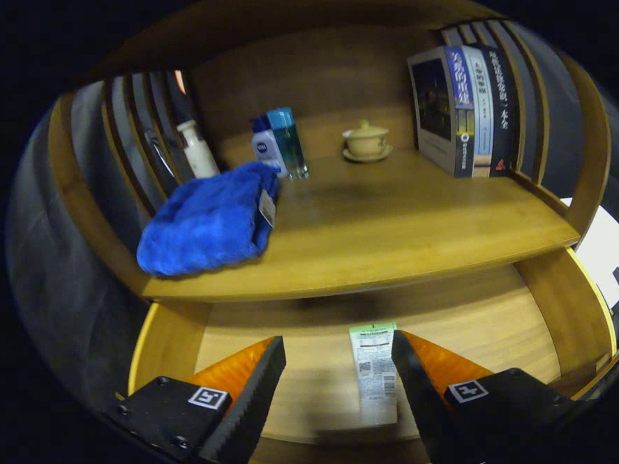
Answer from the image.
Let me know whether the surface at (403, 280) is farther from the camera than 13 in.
No
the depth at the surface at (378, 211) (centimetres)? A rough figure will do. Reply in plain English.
The camera is separated from the surface at (378, 211) by 25 cm.
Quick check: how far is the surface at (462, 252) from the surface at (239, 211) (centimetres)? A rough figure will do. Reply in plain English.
Taking depth into account, the surface at (462, 252) and the surface at (239, 211) are 22 cm apart.
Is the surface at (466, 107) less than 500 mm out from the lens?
Yes
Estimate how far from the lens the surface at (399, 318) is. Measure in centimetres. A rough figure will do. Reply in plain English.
Seen from the camera, the surface at (399, 318) lies at a depth of 25 cm.
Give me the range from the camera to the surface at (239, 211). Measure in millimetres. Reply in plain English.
The estimated depth of the surface at (239, 211) from the camera is 239 mm.
